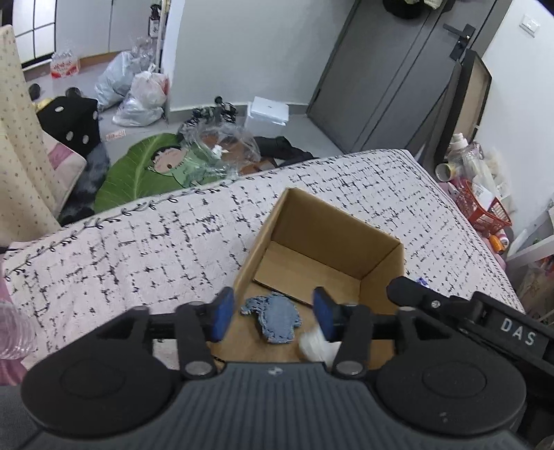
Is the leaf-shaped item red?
No, it's green.
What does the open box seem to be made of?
It seems to be made of cardboard.
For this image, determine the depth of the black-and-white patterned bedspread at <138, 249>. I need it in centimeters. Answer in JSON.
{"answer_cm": 27}
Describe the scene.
A black gripper reaches over an open box that holds a grey-blue item and something white, resting on a speckled black-and-white surface. Behind it are a green leaf-shaped item, plastic bags and a white box on the floor. More items are gathered at the right, near a dark panel leaning against the wall.
